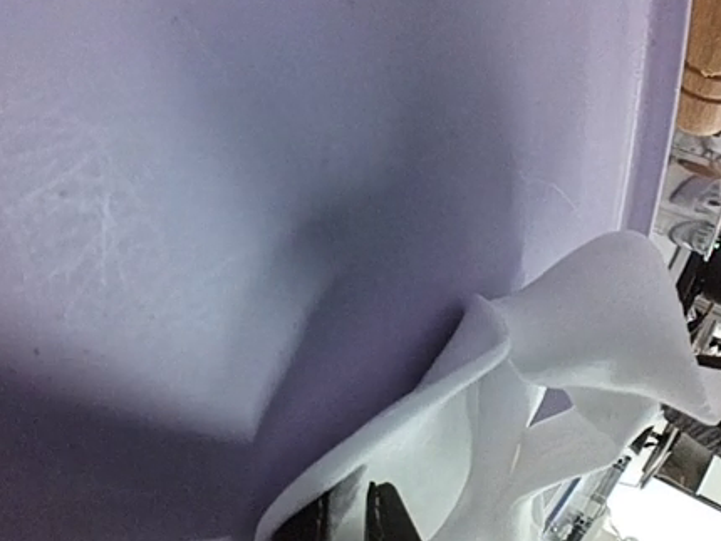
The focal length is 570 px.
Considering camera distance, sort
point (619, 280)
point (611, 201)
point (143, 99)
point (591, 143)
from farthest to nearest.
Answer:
point (611, 201)
point (591, 143)
point (619, 280)
point (143, 99)

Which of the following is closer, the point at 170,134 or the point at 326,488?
the point at 170,134

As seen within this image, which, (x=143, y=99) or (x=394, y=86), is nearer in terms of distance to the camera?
(x=143, y=99)

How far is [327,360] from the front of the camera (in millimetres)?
84

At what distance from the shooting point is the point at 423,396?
9.2 cm

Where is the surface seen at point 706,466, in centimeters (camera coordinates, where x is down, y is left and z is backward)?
(159.5, -268.6, -375.0)

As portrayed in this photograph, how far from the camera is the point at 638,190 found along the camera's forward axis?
0.596 feet

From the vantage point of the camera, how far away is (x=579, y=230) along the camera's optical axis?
15.7 centimetres

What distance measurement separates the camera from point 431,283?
0.324 ft

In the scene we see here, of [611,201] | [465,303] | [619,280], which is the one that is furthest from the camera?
[611,201]

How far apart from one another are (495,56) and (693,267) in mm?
446

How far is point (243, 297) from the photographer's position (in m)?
0.065

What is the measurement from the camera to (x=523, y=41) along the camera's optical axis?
0.295ft

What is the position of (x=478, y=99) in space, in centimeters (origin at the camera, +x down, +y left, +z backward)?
(-2.7, -1.9, -8.6)

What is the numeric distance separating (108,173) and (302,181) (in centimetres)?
2.4

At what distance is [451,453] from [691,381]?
5.0cm

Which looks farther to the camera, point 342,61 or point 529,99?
point 529,99

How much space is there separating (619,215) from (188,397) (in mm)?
172

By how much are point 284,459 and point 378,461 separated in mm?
18

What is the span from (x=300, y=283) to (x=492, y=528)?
88 mm

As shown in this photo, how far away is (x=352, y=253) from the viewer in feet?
0.254

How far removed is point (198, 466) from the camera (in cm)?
7.1

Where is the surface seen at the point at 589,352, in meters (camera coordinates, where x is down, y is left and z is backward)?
(0.015, -0.039, -0.092)
